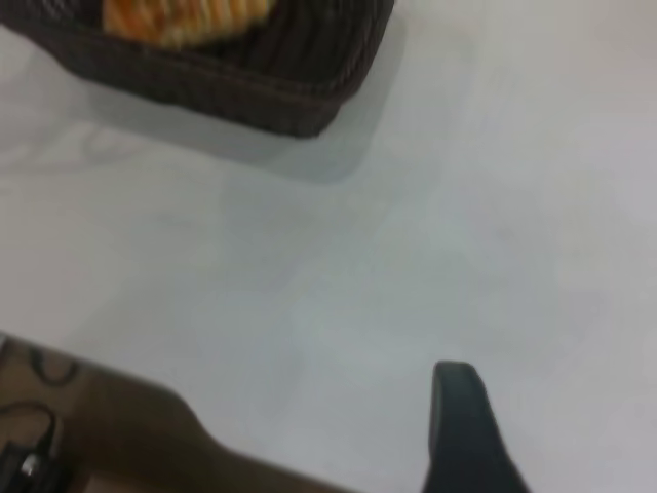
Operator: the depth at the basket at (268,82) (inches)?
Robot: ~16.5in.
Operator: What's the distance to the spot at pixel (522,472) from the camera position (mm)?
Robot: ~404mm.
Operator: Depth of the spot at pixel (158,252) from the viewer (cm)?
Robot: ~47.6cm.
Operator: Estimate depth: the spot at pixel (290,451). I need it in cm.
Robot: ~41.1cm.
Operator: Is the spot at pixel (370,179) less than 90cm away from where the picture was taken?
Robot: Yes.
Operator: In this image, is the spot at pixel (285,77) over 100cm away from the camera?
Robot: No.
